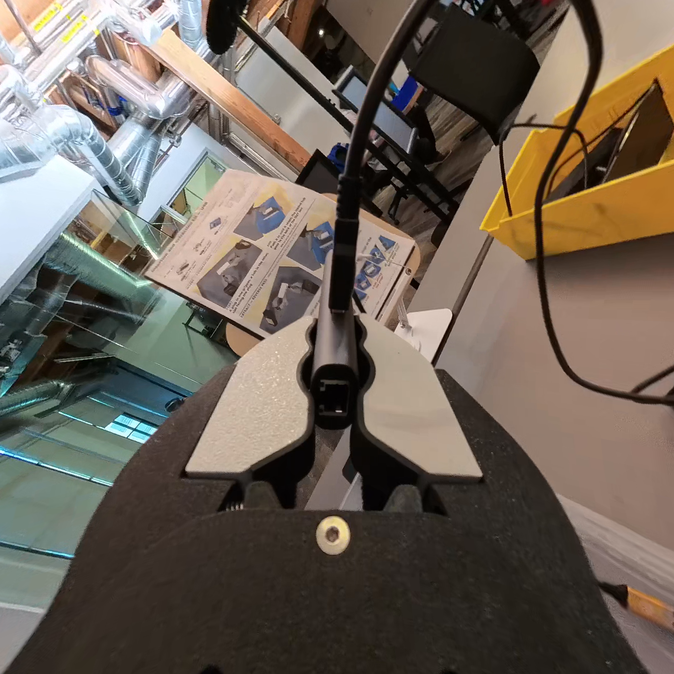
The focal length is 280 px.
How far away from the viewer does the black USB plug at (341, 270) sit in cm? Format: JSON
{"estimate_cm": 9.6}
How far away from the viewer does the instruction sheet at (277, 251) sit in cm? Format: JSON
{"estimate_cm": 49.7}
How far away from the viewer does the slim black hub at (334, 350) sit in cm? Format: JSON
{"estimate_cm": 8.8}
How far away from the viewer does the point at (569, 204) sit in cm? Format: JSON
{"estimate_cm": 34.4}
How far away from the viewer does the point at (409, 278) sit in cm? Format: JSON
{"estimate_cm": 49.4}
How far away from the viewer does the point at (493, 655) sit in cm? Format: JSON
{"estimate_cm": 3.8}
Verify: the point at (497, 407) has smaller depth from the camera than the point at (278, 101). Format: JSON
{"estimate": true}
